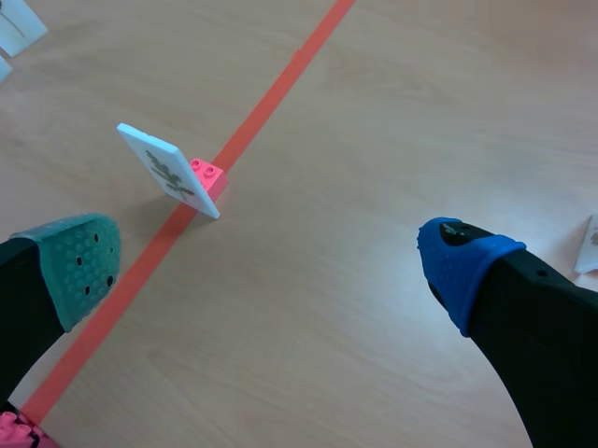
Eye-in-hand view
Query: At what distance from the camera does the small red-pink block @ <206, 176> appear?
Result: About 31.3 cm from the camera.
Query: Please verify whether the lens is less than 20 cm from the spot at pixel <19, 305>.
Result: Yes
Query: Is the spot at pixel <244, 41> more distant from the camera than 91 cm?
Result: No
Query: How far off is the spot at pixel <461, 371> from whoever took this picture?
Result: 24.9 cm or so.
